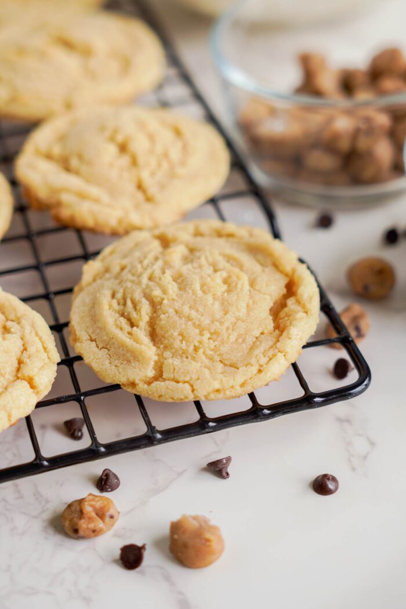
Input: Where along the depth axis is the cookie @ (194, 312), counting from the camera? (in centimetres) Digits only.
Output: 33.0
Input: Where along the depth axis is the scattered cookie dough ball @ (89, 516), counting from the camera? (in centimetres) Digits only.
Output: 30.4
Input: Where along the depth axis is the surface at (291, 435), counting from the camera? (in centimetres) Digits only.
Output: 33.2
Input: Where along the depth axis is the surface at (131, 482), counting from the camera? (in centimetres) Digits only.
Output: 32.0
